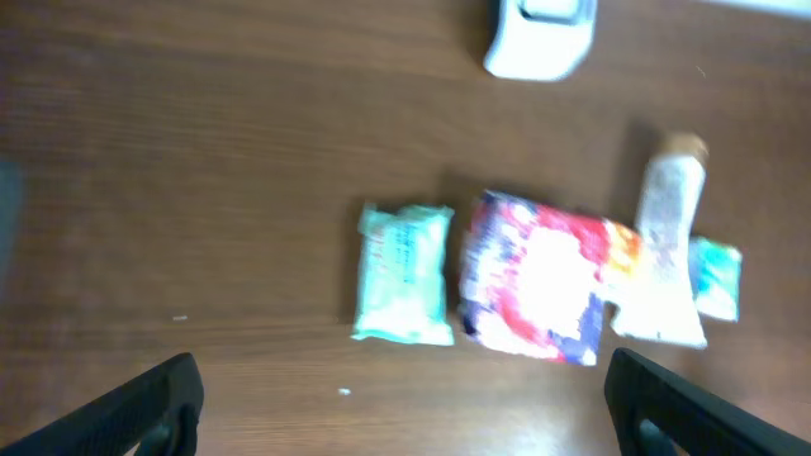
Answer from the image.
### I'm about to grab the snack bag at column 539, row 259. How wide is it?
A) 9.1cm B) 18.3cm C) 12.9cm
C) 12.9cm

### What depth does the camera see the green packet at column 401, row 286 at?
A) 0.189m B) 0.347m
B) 0.347m

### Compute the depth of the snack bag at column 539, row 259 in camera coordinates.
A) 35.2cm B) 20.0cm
A) 35.2cm

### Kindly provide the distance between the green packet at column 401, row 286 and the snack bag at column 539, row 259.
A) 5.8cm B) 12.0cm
B) 12.0cm

